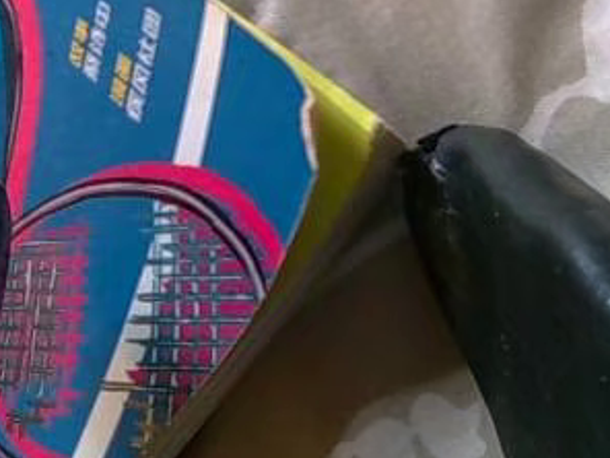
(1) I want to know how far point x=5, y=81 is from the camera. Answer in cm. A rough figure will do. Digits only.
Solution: 12
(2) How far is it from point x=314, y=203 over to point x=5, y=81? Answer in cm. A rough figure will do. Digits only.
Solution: 6
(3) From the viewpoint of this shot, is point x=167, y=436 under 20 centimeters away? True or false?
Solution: True
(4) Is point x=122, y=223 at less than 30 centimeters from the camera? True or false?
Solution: True
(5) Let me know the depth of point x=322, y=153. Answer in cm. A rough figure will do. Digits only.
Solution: 10
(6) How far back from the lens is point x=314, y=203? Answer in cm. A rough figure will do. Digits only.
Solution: 10
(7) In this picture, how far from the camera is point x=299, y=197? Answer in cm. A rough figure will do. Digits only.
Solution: 10
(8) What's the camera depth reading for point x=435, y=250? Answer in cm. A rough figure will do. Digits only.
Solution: 10
